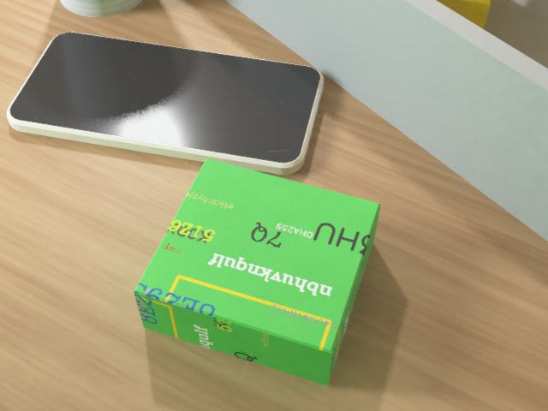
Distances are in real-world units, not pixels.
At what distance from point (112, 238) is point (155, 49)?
0.412 ft

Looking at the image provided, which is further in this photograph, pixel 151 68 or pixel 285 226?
pixel 151 68

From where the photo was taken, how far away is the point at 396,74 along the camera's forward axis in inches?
14.07

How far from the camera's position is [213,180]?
0.320 m

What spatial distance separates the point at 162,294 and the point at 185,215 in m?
0.040

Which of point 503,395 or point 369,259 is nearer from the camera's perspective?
point 503,395

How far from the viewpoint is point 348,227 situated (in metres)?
0.304

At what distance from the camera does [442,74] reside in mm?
332

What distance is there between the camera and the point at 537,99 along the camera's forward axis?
0.972 ft

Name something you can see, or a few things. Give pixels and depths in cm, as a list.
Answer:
- box [260, 269]: 29.1 cm

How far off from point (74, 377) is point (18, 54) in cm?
21.1

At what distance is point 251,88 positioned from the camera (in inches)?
15.27

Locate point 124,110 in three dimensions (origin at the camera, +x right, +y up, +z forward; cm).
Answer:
(-7.8, 4.9, 37.7)

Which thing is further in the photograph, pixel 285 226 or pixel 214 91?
pixel 214 91

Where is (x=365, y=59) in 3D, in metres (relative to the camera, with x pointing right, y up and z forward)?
(0.047, 0.075, 0.371)

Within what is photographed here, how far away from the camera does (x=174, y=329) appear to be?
11.74 inches

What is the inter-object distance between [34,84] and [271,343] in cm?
20.7

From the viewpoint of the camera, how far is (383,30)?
34.8cm
